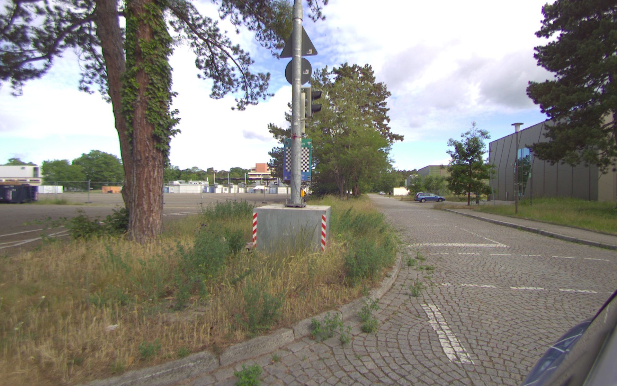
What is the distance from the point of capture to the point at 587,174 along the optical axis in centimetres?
3213

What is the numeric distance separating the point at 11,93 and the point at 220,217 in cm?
711

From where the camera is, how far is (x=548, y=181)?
3909 cm

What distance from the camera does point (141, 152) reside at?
654 centimetres

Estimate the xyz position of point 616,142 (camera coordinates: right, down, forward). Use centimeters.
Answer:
(1690, -241, 1728)

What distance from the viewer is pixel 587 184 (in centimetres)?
3211

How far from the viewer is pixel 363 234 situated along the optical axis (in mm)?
7524

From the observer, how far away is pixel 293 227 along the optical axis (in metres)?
5.74

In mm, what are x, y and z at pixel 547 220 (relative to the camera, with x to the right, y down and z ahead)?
(11702, 1461, 15336)

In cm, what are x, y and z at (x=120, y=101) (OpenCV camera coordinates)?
(-358, -165, 621)

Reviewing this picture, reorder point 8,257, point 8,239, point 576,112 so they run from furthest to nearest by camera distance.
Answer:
point 576,112
point 8,239
point 8,257

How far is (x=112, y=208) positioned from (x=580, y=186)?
138ft

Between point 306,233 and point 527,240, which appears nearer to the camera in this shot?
point 306,233

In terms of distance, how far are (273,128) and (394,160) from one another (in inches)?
755

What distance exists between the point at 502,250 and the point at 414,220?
337 inches

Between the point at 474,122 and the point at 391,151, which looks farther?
the point at 391,151

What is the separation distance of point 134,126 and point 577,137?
75.9 ft

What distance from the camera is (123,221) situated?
24.5 feet

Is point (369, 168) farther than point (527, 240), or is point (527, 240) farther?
point (369, 168)

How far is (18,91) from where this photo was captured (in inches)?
381

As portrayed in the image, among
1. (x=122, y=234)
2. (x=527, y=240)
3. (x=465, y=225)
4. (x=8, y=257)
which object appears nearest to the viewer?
(x=8, y=257)

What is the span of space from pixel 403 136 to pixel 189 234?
147 feet

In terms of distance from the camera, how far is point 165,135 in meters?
6.80
